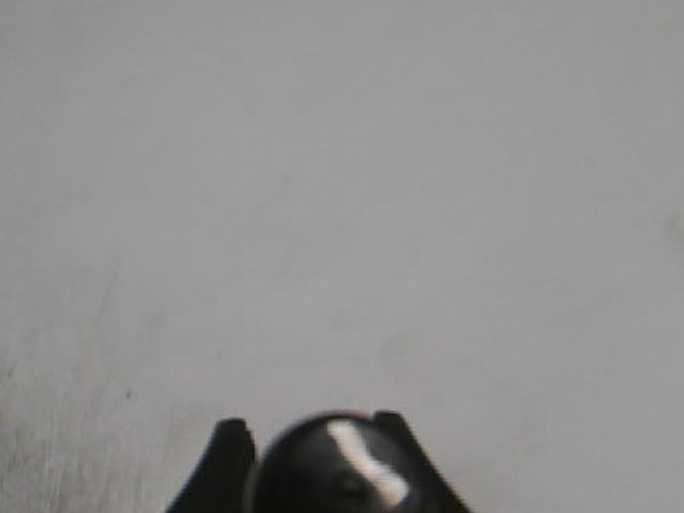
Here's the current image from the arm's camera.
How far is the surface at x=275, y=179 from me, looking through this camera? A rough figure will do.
37 centimetres

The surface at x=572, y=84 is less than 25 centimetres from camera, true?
no

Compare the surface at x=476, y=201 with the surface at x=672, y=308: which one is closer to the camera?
the surface at x=672, y=308

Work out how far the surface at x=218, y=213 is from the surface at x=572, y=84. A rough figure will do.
17 centimetres

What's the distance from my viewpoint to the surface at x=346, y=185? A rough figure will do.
35 centimetres

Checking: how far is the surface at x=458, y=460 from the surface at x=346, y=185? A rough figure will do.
14 centimetres

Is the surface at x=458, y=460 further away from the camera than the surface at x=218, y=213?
no

